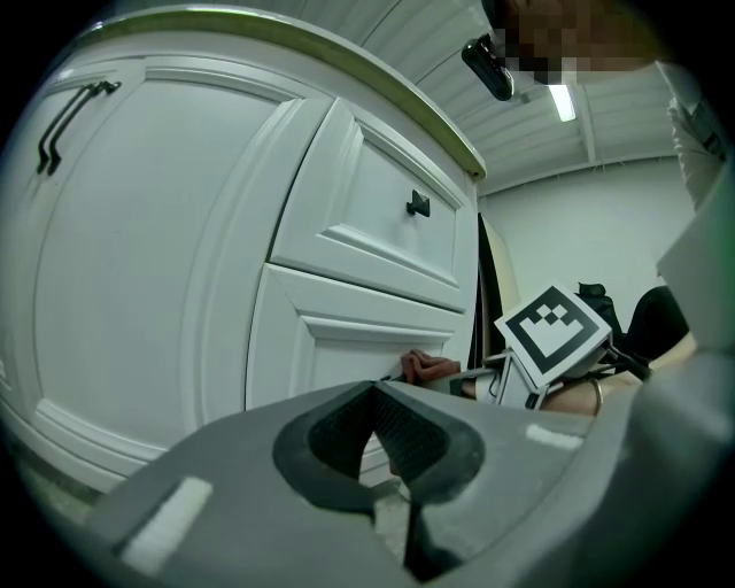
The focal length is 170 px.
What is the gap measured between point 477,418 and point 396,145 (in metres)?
0.284

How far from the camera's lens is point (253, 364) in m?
0.108

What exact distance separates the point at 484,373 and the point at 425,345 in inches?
3.93

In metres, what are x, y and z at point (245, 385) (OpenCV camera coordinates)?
(-0.092, 0.069, 0.105)

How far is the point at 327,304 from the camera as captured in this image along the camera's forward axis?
0.141m

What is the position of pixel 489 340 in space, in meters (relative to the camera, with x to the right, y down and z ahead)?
(1.222, 0.463, 1.492)

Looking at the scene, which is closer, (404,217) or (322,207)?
(322,207)

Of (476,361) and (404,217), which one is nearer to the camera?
(404,217)

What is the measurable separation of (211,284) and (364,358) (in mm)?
146

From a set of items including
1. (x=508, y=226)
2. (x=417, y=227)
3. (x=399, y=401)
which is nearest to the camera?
(x=399, y=401)

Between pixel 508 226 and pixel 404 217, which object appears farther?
pixel 508 226

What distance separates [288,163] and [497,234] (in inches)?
99.84

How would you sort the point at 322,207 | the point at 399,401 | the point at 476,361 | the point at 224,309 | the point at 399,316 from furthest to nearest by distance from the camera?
the point at 476,361 → the point at 399,316 → the point at 322,207 → the point at 224,309 → the point at 399,401

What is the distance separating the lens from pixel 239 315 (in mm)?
107

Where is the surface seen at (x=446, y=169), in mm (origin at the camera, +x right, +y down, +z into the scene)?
(148, -236, 268)

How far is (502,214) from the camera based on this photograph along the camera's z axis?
206.5cm

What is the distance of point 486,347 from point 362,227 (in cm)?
185.0

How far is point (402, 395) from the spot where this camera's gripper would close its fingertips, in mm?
27

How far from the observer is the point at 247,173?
0.352 ft

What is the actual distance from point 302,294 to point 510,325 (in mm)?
167

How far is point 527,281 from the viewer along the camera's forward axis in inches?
69.12

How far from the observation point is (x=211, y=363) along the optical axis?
94 mm

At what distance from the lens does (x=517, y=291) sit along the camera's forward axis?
1.834 meters

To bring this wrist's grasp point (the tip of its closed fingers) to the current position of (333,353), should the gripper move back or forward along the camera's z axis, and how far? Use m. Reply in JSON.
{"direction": "forward", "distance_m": 0.040}

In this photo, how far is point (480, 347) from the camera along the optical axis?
1485 mm

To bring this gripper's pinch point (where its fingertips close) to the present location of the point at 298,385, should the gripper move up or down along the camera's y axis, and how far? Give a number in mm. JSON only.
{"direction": "down", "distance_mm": 21}

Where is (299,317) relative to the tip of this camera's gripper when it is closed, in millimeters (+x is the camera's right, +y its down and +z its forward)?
(-61, -35, 18)
